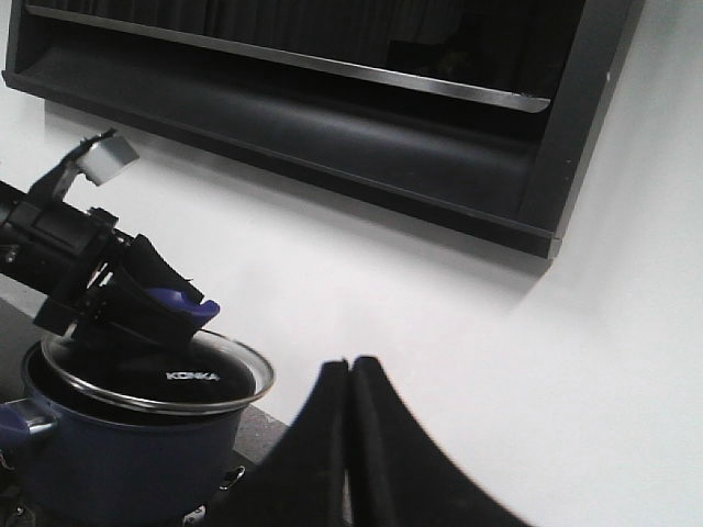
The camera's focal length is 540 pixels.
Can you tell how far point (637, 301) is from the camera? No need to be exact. around 505 mm
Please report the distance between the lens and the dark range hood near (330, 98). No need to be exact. around 595 mm
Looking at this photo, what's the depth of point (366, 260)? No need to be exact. around 627 mm
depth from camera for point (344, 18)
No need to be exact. around 581 mm
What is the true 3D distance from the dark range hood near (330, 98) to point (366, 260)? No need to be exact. around 187 mm
